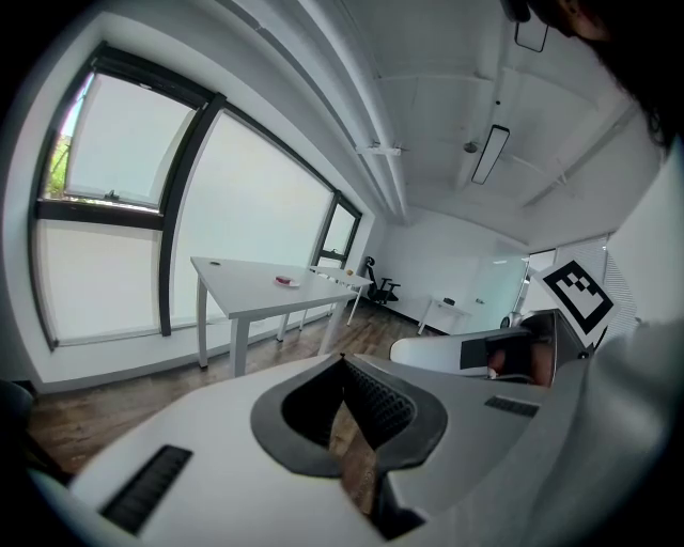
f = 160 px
How much distance separates the camera from pixel <298, 228>?
(A) 1.77 m
(B) 0.86 m
A

Given pixel <413, 130> and the plate @ <285, 282>, return the one farther from the camera.
(A) the plate @ <285, 282>
(B) pixel <413, 130>
B

With pixel <309, 174> as zero, what's the depth of pixel <358, 327>?
(A) 1.49 m
(B) 0.76 m
(C) 0.39 m
B

depth of pixel <413, 269>
(A) 1.16 m
(B) 1.95 m
(C) 3.27 m
C

Which one is more distant from the lens: pixel <412, 149> or pixel <385, 235>?
(A) pixel <412, 149>
(B) pixel <385, 235>
B

